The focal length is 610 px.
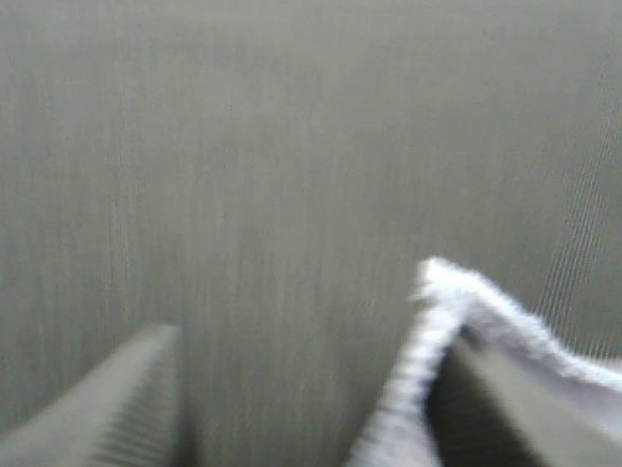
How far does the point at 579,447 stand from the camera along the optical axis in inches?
3.06

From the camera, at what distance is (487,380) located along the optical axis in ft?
0.314

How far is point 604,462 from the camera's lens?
0.074m

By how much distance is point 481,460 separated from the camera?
0.100m

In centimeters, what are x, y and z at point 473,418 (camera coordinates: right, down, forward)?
(2.6, 3.0, 10.2)

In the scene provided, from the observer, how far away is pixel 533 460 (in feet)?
0.261

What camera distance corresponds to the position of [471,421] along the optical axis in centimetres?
10.3

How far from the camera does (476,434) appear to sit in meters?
0.101

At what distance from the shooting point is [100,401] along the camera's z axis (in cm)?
8.8

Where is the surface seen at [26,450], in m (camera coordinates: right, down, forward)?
(-0.035, 0.026, 0.076)

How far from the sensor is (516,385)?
0.094 m
